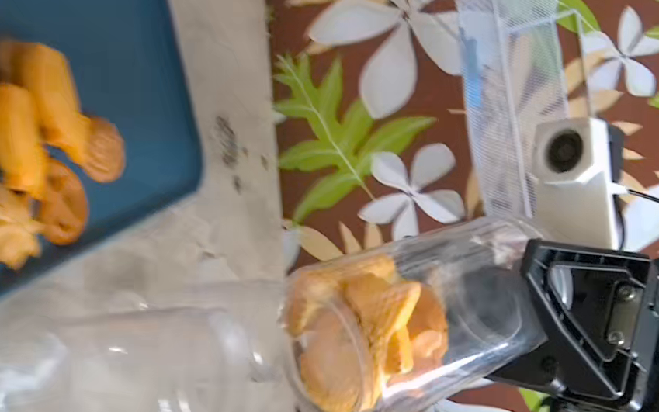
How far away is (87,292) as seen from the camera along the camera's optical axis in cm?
34.3

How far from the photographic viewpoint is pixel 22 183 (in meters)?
0.282

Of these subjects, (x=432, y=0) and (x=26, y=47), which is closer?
(x=26, y=47)

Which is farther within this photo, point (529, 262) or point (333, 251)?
point (333, 251)

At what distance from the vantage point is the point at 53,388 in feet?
0.988

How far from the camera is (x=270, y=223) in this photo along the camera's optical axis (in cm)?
68.8

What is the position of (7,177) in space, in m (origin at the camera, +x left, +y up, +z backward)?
(0.167, 0.012, -0.276)

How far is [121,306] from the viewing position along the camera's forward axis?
37.4 cm

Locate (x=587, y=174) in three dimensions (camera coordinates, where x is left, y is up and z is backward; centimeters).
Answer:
(-14.1, 1.4, -29.3)

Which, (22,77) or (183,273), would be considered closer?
(22,77)

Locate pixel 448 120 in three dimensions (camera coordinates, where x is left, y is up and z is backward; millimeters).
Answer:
(-164, 104, -751)

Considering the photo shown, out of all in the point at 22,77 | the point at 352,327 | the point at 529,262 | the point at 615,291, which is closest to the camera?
the point at 352,327

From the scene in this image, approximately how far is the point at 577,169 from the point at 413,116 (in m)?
0.480

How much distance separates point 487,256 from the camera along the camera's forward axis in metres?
0.219

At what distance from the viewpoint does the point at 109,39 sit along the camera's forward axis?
409mm

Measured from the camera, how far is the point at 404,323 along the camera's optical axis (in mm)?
185

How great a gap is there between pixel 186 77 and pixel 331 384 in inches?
15.89

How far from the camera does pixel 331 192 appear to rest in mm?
789

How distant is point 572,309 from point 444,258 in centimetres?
8.0

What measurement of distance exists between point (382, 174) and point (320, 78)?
0.537 feet

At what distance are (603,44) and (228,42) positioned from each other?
1.539 feet

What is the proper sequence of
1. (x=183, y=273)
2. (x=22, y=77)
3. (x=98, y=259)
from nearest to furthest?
(x=22, y=77), (x=98, y=259), (x=183, y=273)

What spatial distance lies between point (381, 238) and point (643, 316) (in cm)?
53.3
